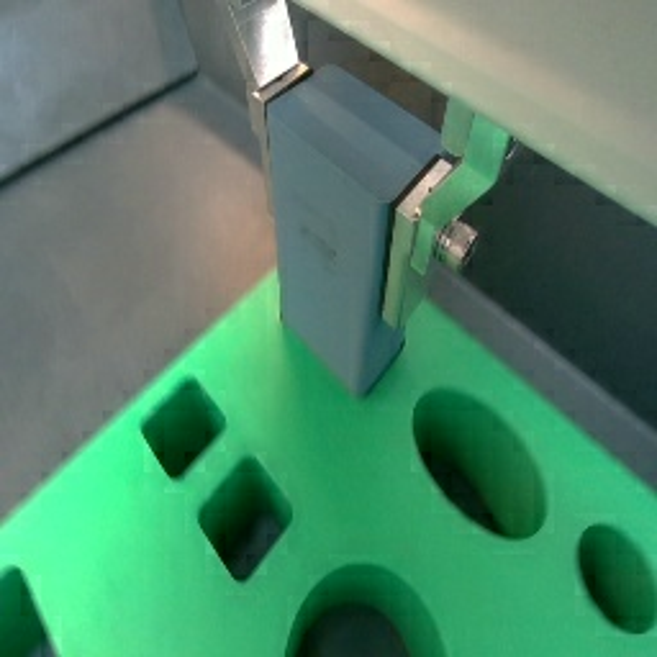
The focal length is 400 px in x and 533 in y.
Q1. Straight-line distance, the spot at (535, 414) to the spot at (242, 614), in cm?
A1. 12.7 centimetres

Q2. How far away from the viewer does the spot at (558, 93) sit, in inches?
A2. 2.4 inches

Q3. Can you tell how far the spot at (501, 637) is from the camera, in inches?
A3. 5.0 inches

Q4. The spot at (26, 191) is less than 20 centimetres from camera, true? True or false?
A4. false

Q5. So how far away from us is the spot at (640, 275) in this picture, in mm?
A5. 196 millimetres

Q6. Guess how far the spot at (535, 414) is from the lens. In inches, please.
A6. 6.5 inches

